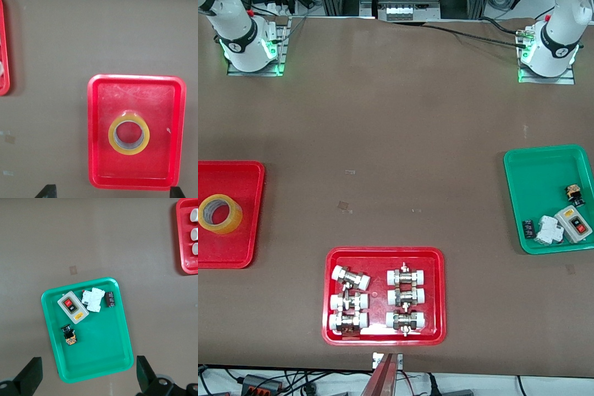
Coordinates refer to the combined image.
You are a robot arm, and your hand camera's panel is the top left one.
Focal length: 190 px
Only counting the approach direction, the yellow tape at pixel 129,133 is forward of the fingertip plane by 41cm.
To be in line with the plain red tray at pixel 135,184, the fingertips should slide 4cm right.
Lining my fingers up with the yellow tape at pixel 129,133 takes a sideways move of 2cm right.
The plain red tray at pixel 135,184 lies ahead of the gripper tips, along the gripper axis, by 40cm.
